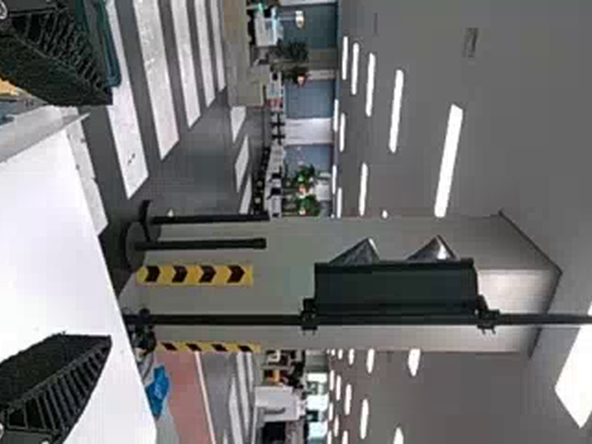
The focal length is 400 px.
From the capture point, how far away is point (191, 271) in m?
2.621

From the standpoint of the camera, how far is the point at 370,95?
823.8 cm

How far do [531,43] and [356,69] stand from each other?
7746 mm

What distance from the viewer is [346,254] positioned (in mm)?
2017

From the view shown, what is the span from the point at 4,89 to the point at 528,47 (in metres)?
3.393

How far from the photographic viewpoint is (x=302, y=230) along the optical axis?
10.213 ft

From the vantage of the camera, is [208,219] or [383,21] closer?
[208,219]

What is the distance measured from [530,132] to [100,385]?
3089mm

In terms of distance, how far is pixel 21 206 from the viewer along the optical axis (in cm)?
47.4

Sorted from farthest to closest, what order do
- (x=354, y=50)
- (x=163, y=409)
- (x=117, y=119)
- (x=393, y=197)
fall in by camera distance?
(x=354, y=50) > (x=393, y=197) > (x=163, y=409) > (x=117, y=119)

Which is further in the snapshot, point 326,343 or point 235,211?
point 235,211

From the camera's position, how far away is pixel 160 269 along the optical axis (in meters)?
2.632

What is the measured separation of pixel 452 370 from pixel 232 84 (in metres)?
5.014

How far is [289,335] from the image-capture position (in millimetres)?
2800

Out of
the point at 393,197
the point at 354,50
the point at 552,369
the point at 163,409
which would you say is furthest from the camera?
the point at 354,50

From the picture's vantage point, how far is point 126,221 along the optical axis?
248.7 cm

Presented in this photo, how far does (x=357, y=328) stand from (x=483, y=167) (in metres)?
1.872

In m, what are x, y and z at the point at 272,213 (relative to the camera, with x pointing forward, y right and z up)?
(9.933, -0.593, 0.207)

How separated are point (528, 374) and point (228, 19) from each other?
6.015 m

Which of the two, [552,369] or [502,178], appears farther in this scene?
[502,178]

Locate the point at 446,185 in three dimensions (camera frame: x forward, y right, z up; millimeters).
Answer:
(4356, 1570, 380)

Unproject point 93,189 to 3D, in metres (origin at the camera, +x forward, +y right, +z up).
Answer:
(2.064, -1.089, 0.174)

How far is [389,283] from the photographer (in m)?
1.840
